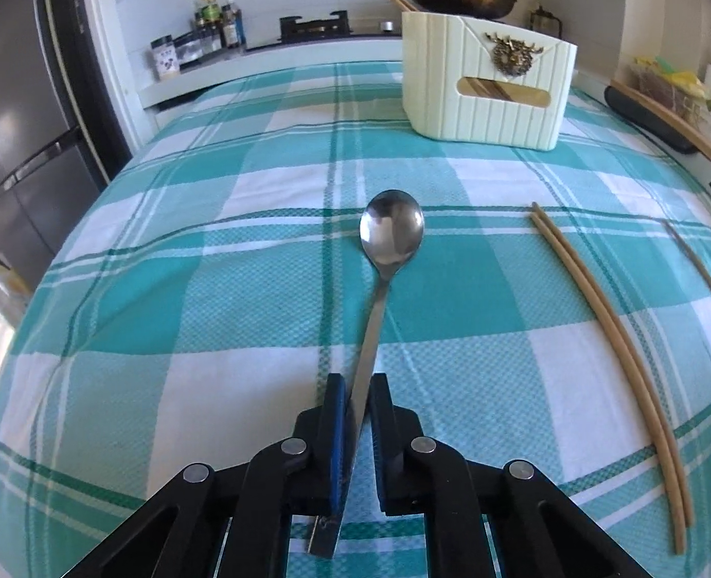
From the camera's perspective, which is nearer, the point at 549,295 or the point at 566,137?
the point at 549,295

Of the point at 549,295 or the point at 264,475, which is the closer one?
the point at 264,475

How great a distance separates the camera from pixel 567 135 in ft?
1.002

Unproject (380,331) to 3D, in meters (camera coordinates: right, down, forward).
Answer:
(0.011, 0.019, 0.141)

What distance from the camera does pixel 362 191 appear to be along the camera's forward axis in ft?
0.695

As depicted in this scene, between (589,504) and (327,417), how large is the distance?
11.5 centimetres

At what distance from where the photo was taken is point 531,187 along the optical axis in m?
0.215

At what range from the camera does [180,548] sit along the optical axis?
38 millimetres

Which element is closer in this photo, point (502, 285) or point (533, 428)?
point (533, 428)

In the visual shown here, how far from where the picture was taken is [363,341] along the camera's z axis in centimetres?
13.8

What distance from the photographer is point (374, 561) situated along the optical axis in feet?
0.259

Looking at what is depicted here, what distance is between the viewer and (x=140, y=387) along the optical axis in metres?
0.125

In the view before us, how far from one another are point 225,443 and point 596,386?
167 mm

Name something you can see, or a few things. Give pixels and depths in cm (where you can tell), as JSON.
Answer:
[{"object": "steel spoon", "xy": [390, 231], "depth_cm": 16.4}, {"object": "fridge", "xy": [12, 133]}, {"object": "cream utensil holder", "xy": [485, 97], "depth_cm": 22.9}]

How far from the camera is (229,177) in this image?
24.2 cm

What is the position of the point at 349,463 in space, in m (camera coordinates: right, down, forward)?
(-0.002, 0.063, 0.104)

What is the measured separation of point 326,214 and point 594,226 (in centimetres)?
19.7

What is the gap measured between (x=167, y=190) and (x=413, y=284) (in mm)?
233
